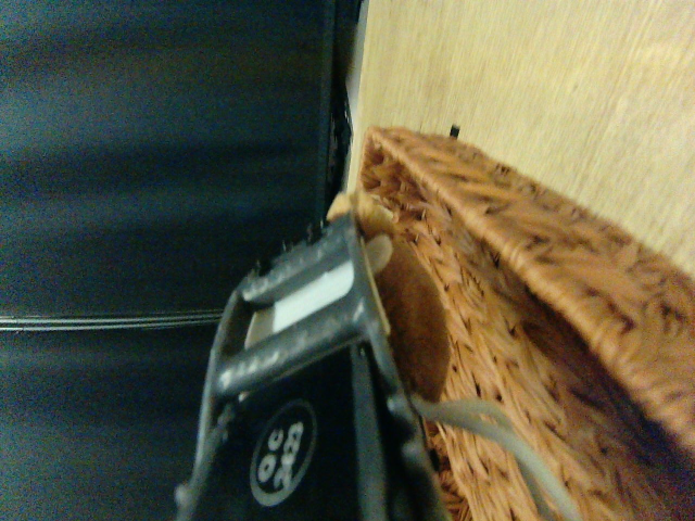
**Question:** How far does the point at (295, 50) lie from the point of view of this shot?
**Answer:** around 44.8 cm

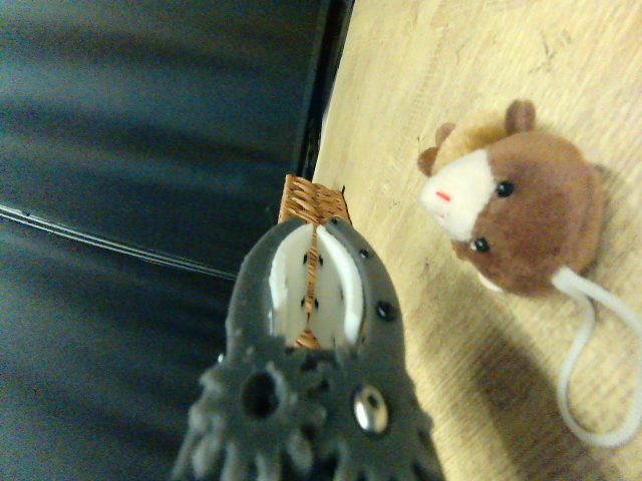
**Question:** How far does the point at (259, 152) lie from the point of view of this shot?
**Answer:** around 59.3 cm

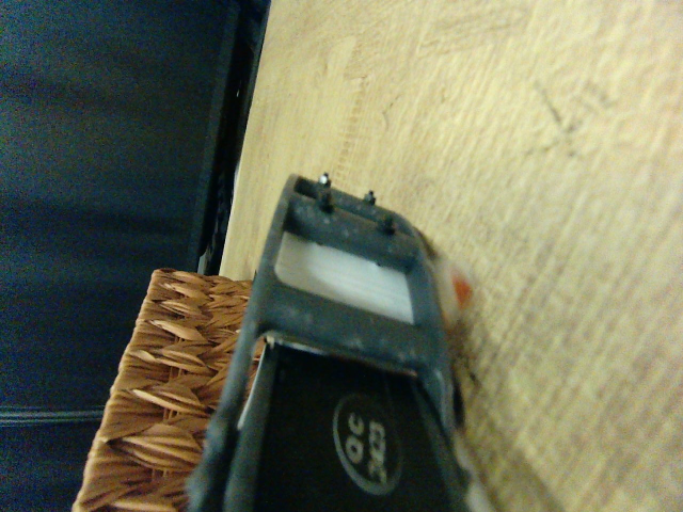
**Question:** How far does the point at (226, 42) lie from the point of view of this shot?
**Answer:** around 46.6 cm

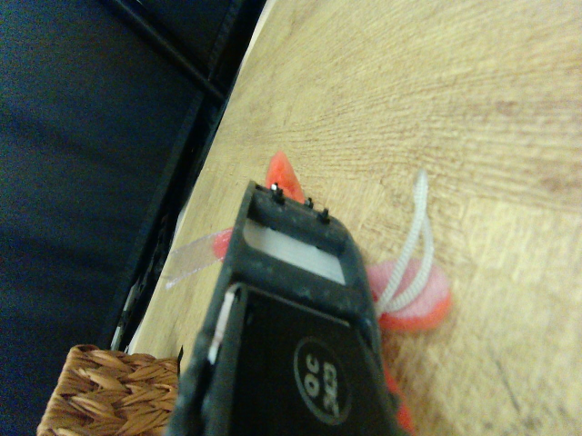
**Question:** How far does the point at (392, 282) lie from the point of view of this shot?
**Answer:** around 7.9 cm

